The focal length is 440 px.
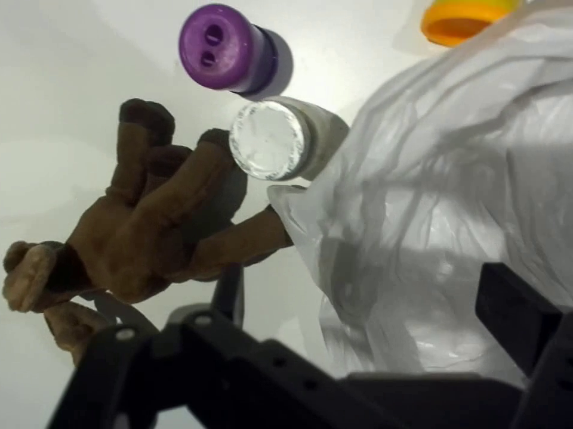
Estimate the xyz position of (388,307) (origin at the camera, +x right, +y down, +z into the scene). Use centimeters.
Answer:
(7.0, 6.4, 30.0)

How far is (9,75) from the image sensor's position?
1.147ft

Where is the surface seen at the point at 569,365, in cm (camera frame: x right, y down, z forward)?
(5.8, 3.1, 9.1)

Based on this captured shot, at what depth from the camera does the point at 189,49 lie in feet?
0.807

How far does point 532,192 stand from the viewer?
0.265m

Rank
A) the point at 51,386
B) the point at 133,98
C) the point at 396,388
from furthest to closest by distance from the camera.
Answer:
the point at 51,386
the point at 133,98
the point at 396,388

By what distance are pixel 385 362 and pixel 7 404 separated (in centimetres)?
38.5

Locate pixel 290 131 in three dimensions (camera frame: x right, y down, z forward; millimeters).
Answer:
(2, -41, 213)

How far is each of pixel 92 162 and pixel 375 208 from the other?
0.229m

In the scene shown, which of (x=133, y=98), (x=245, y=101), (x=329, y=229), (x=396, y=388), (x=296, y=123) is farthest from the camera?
(x=133, y=98)

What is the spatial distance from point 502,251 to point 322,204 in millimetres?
125

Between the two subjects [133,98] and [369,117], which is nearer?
[369,117]

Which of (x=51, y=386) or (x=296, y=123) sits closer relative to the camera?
(x=296, y=123)

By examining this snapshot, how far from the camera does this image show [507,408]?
8.7 cm

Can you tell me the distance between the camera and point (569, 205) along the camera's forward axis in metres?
0.261

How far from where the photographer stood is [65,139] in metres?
0.349

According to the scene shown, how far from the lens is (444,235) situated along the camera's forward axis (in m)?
0.282

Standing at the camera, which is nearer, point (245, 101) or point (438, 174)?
point (438, 174)

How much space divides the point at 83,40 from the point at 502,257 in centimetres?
33.2

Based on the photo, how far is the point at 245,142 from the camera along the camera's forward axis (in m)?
0.221

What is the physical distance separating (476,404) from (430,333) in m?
0.219

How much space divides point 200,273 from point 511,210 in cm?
19.5

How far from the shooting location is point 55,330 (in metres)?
0.307
